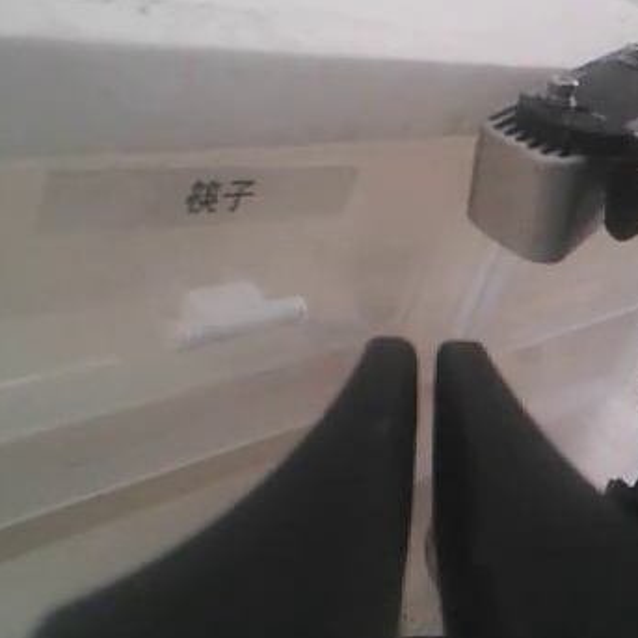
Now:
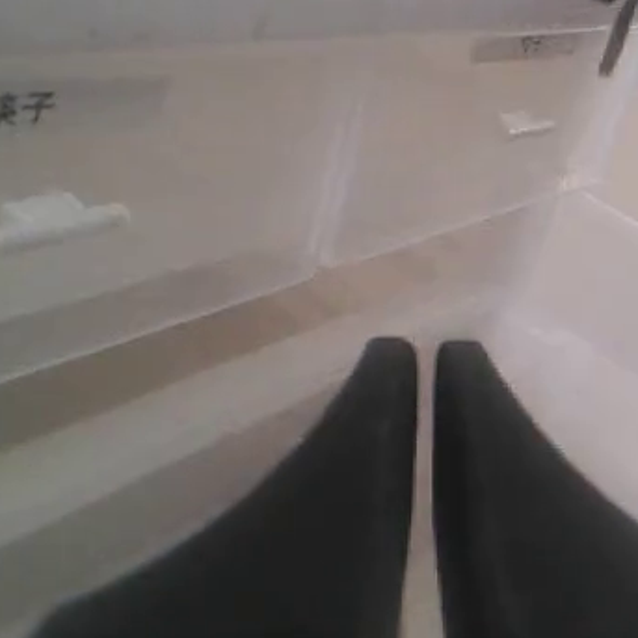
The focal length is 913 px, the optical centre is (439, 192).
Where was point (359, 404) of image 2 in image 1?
on the gripper
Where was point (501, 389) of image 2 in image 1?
on the gripper
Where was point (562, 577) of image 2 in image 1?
on the gripper
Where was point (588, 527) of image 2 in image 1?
on the gripper
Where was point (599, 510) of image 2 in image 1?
on the gripper
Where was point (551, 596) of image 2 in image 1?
on the gripper
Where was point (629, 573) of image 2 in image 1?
on the gripper
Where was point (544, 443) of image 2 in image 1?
on the gripper
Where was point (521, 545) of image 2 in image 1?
on the gripper
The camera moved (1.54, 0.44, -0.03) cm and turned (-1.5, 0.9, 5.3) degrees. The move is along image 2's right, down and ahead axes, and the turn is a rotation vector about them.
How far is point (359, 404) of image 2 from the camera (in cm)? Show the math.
Match in image 1: it moves with the camera, so can't triangulate
Estimated depth: about 9.7 cm
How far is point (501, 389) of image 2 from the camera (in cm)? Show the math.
Match in image 1: it moves with the camera, so can't triangulate
Estimated depth: about 10.0 cm
